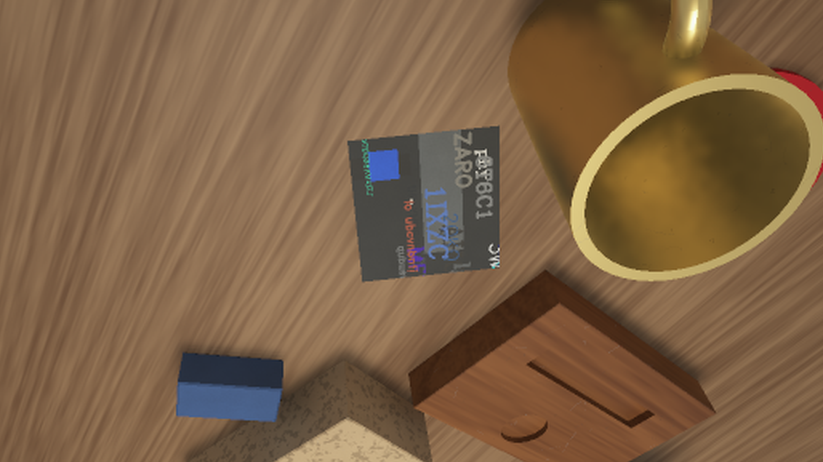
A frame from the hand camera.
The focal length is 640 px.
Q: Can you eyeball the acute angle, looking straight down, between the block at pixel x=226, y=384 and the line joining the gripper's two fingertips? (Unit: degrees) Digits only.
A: 14
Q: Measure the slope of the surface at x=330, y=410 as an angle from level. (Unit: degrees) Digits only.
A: 90
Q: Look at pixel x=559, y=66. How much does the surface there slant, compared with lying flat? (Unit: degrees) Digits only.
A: 88
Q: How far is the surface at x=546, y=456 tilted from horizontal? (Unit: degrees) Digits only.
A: 0
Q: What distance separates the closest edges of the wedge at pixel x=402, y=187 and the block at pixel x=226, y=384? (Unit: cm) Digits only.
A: 8.3
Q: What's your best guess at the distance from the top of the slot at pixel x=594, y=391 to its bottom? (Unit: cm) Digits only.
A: 0.5
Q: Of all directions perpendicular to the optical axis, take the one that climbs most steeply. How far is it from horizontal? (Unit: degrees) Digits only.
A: 40
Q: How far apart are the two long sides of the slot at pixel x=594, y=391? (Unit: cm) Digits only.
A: 1.7
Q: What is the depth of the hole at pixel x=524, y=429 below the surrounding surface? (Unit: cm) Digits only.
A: 0.4
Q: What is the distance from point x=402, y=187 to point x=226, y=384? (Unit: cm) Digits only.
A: 14.4
